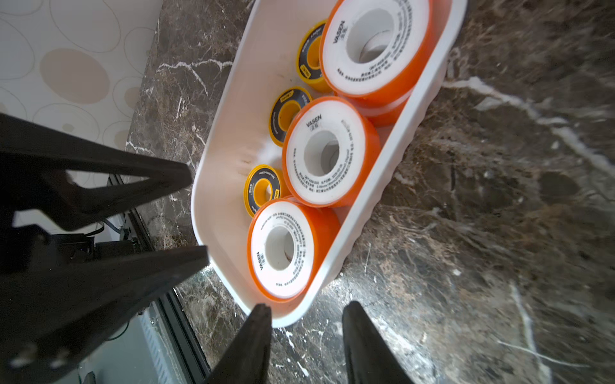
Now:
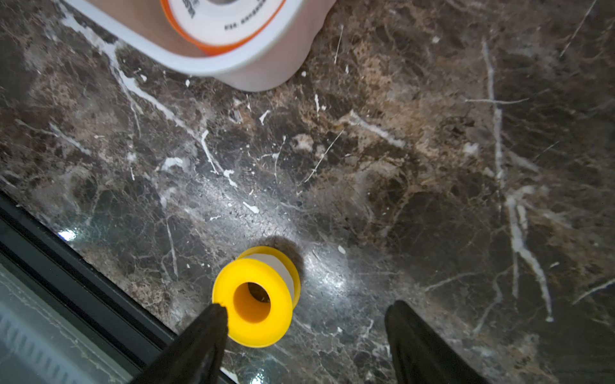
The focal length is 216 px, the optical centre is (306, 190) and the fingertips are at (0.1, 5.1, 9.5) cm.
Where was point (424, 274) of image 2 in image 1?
out of view
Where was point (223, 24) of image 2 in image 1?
[275, 282]
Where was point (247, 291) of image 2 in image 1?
out of view
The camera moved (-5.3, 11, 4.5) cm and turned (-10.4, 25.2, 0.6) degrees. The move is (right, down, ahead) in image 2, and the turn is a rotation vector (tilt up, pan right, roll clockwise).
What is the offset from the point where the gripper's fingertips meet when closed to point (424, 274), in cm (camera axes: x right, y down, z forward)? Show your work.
In image 1: out of view, so can't triangulate
Estimated depth ≈ 15.0 cm
Right of the camera ≈ 8.3 cm
Down from the camera ≈ 5.4 cm
From the fingertips = (right, down, depth) - fingertips = (8.3, 5.4, 15.0) - (0.1, 5.1, 9.5) = (8.2, 0.3, 5.5) cm
Between the fingers? no
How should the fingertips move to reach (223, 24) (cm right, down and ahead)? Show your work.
In image 1: (275, 282)
Lens distortion: small, but non-square pixels can throw off triangulation
Estimated depth ≈ 10.2 cm
Right of the camera ≈ -3.9 cm
Down from the camera ≈ -7.3 cm
From the fingertips = (right, down, depth) - fingertips = (-3.9, -7.3, 10.2) - (0.1, 5.1, 9.5) = (-4.0, -12.4, 0.7) cm
Between the fingers? no
